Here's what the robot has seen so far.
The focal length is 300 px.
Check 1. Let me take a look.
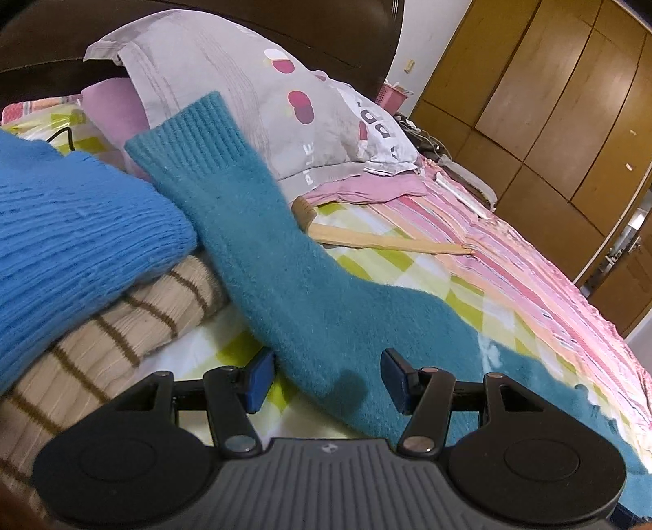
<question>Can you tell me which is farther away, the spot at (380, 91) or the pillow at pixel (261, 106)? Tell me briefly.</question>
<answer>It's the spot at (380, 91).</answer>
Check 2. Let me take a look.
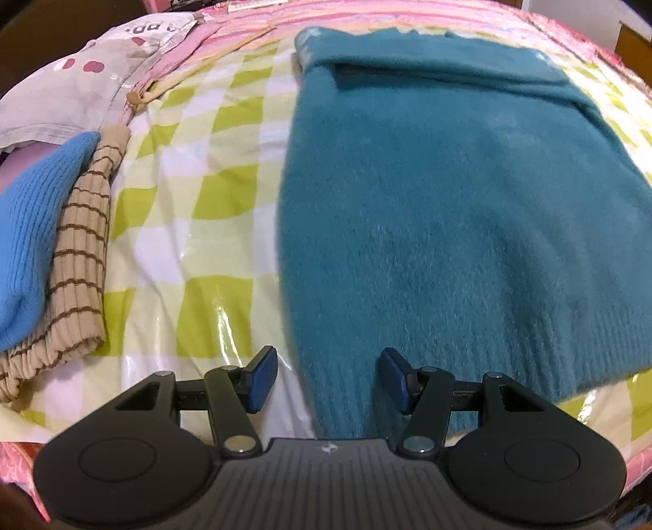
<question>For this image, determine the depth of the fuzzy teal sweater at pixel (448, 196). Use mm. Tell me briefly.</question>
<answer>Estimated at 196 millimetres.</answer>
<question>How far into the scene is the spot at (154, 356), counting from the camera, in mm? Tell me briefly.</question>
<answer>Close to 176 millimetres.</answer>
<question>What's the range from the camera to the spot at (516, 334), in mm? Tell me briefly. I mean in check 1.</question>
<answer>Depth: 339 millimetres.</answer>
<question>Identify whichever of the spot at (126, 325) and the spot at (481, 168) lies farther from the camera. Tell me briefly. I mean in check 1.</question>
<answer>I think the spot at (481, 168).</answer>
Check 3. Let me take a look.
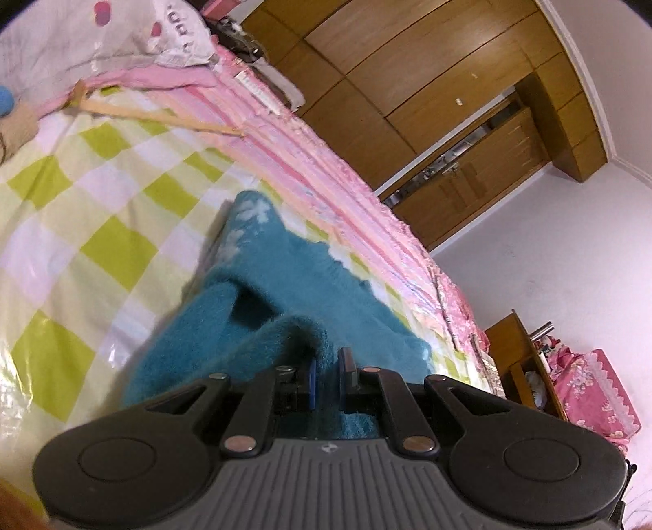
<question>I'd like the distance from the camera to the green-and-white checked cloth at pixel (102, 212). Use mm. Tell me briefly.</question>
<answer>It's roughly 203 millimetres from the lens.</answer>
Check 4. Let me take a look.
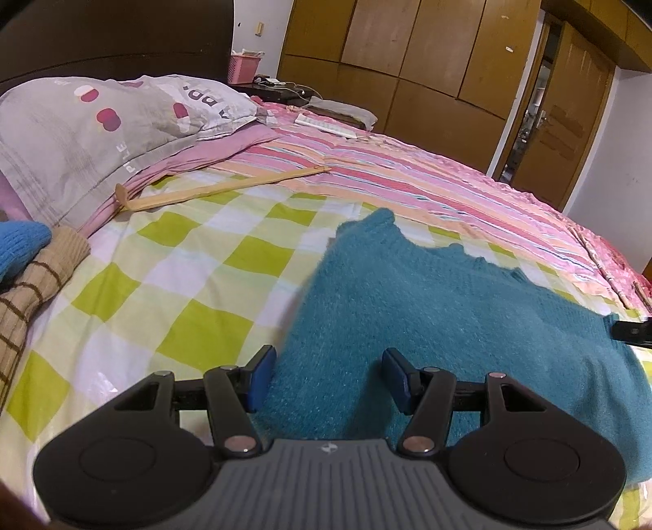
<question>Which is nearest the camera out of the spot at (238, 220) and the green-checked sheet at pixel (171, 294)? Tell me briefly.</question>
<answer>the green-checked sheet at pixel (171, 294)</answer>
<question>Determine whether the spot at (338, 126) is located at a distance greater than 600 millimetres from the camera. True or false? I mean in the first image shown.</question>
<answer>False.</answer>
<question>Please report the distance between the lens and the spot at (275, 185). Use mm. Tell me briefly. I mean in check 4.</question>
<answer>475 millimetres from the camera.</answer>
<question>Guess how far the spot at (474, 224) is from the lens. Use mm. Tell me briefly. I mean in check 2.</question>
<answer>Roughly 184 millimetres from the viewpoint.</answer>
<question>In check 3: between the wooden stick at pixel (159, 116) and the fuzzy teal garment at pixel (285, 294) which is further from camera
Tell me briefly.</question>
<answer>The wooden stick, by depth.</answer>
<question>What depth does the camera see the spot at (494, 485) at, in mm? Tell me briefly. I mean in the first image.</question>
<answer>About 42 millimetres.</answer>
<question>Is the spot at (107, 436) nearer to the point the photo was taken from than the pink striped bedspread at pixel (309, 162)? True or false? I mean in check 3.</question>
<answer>True.</answer>
